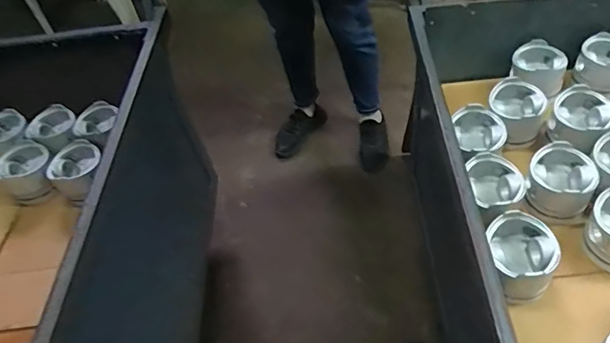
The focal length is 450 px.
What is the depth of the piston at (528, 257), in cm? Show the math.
Endpoints: (510, 210), (538, 297)
Physical size ≈ 13.7 cm
Size in the image = √((538 − 510)² + (297 − 210)²) = 91 px
Distance = focal length × physical size / size in the image = 450 × 13.7 / 91 = 67.7 cm
